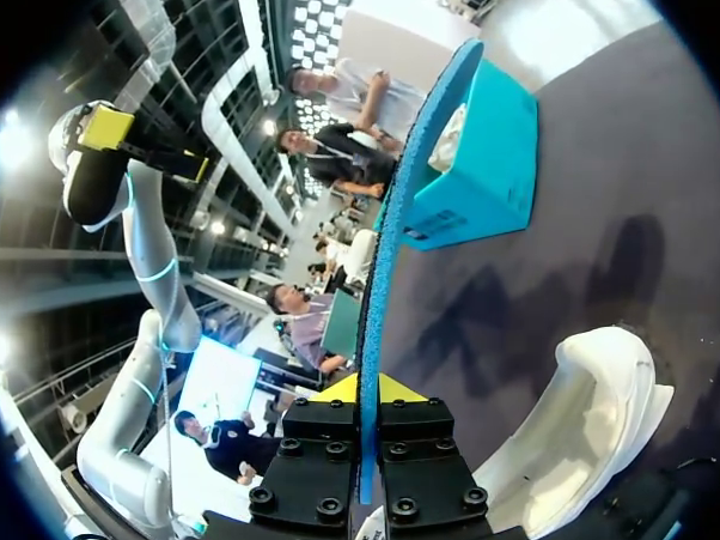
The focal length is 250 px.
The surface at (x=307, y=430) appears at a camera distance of 6.9 cm.
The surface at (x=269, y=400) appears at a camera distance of 379.8 cm.
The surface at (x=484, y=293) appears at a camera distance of 33.3 cm.
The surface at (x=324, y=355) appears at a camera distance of 164.6 cm.
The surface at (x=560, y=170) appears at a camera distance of 24.0 cm.
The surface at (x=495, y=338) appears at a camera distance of 27.7 cm.
